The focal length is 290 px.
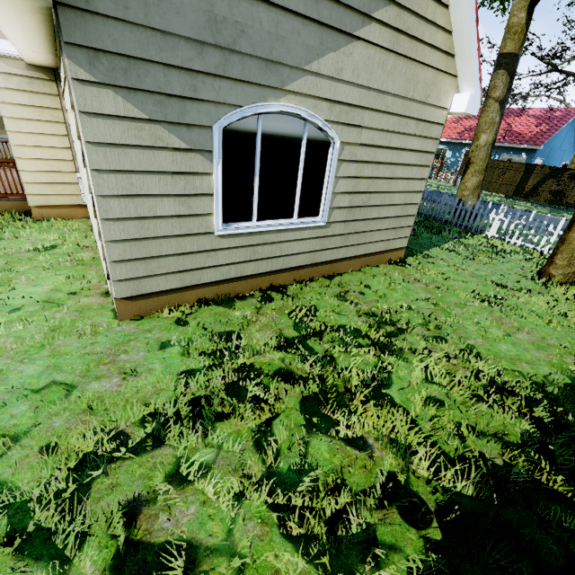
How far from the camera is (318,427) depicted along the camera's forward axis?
105 inches

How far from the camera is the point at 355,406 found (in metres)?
2.92

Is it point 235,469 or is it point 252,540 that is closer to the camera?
point 252,540

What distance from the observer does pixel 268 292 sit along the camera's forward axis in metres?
4.84

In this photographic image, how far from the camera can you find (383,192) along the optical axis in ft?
17.9

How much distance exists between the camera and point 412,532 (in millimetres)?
2018

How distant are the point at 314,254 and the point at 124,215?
3023 mm

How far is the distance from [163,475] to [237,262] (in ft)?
9.25

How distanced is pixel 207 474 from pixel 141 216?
8.97 ft

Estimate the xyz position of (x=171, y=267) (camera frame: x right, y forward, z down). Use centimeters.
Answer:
(-153, 378, -27)

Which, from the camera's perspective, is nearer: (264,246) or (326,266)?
(264,246)

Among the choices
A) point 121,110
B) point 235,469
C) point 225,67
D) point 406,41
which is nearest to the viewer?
point 235,469

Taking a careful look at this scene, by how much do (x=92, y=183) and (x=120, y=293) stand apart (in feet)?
4.26

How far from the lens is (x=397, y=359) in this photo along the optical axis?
3643mm

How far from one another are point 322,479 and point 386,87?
5228 millimetres

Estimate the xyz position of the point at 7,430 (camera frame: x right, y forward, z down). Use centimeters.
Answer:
(-229, 235, 117)

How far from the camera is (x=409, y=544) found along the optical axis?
1951mm

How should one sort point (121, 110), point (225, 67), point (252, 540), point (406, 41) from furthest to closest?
point (406, 41)
point (225, 67)
point (121, 110)
point (252, 540)

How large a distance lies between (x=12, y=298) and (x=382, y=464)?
5.00m

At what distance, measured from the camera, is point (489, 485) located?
236 centimetres

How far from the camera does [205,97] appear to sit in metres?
3.15

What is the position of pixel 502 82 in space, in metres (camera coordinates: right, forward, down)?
(8.12, 10.84, -7.74)
